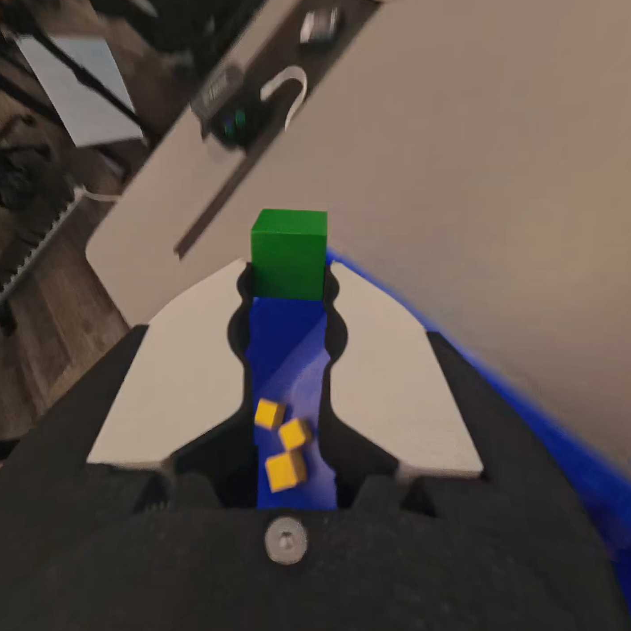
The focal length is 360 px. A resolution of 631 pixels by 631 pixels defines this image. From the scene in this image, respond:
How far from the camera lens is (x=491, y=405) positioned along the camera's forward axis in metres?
0.079

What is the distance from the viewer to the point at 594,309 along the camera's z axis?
286mm

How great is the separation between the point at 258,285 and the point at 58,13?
356.9 cm

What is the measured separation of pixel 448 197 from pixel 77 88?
1.574 meters

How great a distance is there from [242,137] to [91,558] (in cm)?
47.3

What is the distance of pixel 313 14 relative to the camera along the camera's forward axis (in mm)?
433

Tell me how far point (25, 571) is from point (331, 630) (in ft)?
0.136

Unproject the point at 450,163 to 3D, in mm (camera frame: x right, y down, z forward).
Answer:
(126, -147, 342)

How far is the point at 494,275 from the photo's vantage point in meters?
0.313

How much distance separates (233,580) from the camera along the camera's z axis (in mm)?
47

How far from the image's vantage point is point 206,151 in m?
0.465

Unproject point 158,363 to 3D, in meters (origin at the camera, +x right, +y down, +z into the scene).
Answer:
(-0.036, 0.010, 0.080)

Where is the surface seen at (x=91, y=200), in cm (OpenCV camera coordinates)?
(-118.2, -61.4, 175.7)

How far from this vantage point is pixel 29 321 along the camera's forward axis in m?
1.768

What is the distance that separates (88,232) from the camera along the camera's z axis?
1.708 metres

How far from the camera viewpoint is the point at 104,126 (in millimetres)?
1404

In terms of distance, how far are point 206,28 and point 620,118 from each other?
4.075 feet
